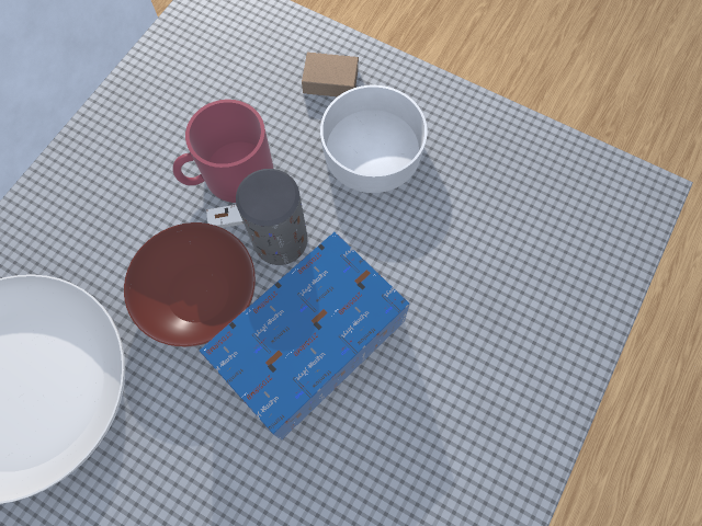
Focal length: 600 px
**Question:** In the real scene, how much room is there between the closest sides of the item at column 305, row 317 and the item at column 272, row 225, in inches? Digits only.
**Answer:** 1.1

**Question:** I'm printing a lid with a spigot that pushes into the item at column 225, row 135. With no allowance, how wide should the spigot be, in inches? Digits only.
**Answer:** 3.2

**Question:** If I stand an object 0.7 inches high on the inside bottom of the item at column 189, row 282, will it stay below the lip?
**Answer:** yes

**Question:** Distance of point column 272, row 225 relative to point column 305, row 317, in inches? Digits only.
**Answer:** 4.0

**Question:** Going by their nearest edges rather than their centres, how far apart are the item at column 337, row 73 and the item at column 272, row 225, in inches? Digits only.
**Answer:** 7.1

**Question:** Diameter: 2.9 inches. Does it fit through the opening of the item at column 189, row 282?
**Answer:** yes

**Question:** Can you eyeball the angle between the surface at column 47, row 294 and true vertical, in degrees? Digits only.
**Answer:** 60

